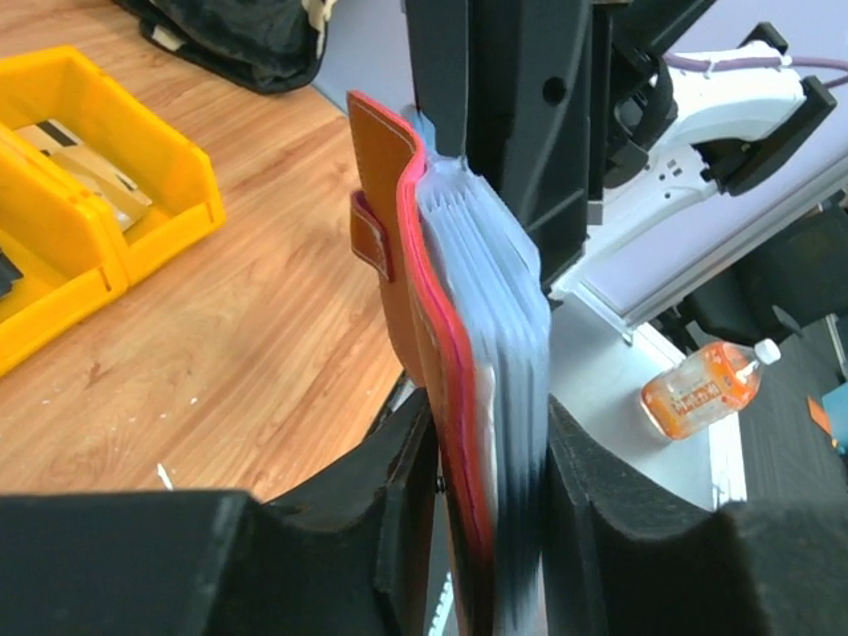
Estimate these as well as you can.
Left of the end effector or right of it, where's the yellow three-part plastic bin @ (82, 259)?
Left.
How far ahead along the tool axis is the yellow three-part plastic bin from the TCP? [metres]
0.225 m.
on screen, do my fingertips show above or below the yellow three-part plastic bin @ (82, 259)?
Below.
